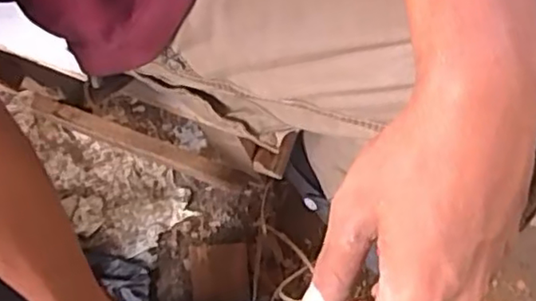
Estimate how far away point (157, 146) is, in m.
0.633
